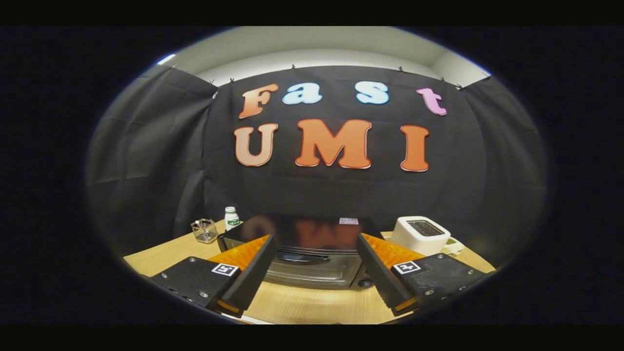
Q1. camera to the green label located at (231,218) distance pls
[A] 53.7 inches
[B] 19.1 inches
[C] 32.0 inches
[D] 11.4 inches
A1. B

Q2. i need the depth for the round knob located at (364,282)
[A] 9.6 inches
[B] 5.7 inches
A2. A

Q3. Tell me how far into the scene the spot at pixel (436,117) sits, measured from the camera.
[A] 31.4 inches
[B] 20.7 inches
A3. B

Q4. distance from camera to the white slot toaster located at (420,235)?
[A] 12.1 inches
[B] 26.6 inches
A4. A

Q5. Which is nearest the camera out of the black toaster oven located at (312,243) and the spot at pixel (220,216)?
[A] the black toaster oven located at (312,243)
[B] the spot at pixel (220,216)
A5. A

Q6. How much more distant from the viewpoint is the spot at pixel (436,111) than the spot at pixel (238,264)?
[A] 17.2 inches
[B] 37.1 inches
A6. A

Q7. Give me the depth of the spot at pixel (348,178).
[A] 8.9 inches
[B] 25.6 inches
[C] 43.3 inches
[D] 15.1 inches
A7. B

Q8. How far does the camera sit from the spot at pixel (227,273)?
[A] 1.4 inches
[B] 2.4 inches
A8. B

